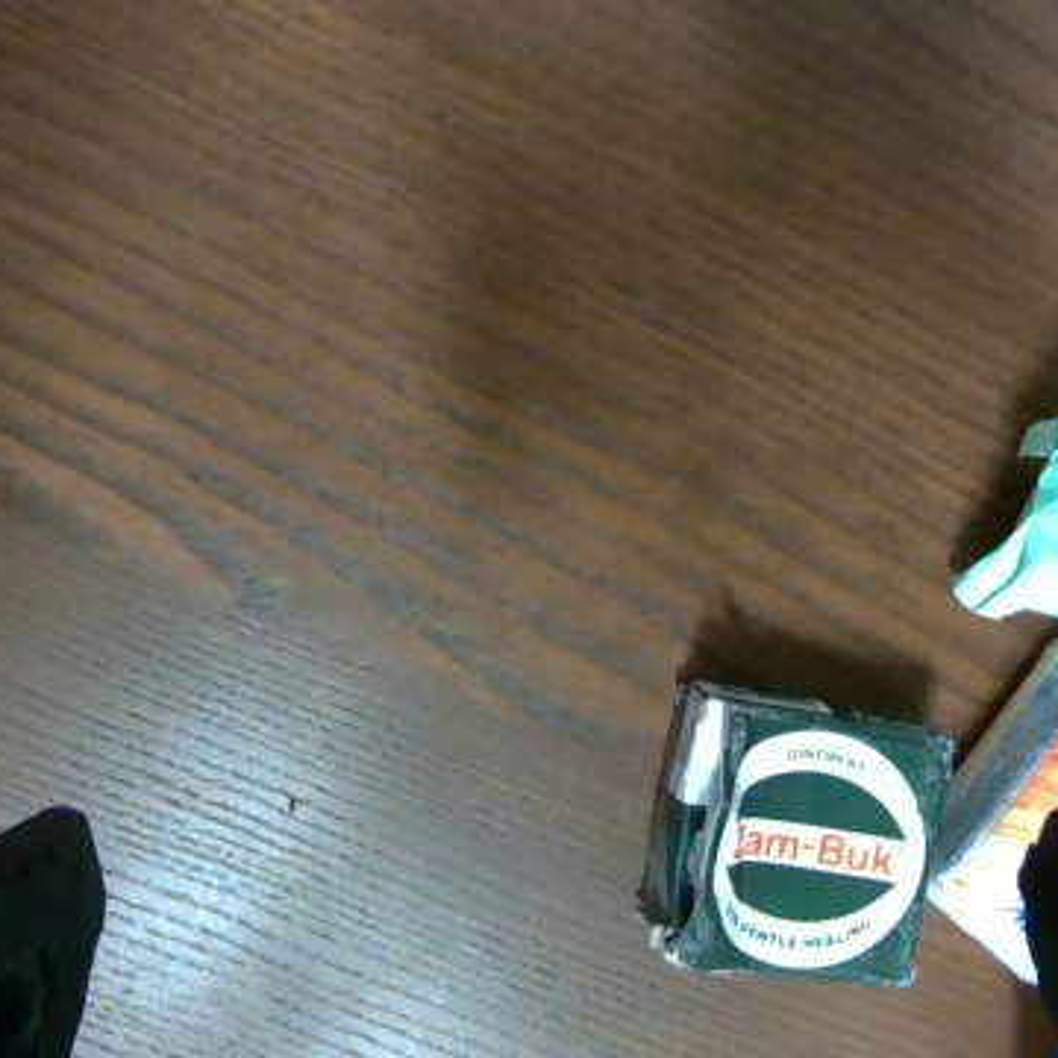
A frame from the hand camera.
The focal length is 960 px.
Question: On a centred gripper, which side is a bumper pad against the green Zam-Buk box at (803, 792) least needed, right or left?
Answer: Left.

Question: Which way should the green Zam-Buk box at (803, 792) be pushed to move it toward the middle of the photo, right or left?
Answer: Left.

